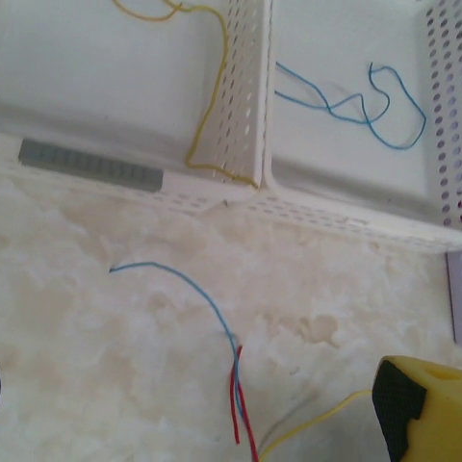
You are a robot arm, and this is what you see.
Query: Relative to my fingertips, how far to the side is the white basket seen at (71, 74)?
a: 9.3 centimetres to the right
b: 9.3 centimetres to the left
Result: b
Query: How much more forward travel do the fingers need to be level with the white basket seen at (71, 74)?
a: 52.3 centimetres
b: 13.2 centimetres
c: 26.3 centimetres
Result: c
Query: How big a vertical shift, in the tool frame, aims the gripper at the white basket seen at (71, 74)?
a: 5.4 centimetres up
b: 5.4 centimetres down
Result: a
